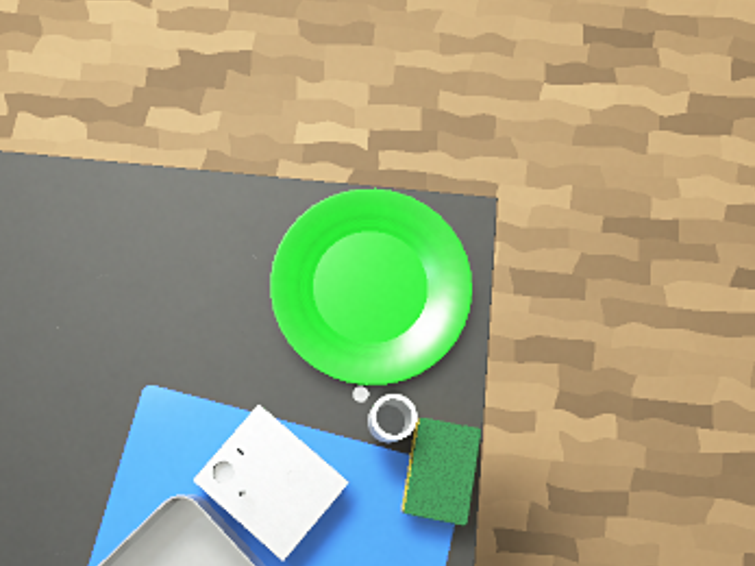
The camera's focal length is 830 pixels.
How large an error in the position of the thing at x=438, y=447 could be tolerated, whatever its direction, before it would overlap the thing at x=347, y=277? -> 0.051m
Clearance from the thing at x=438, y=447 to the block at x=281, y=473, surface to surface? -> 0.069m
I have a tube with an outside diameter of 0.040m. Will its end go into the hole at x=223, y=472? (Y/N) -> N
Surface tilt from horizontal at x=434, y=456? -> 0°
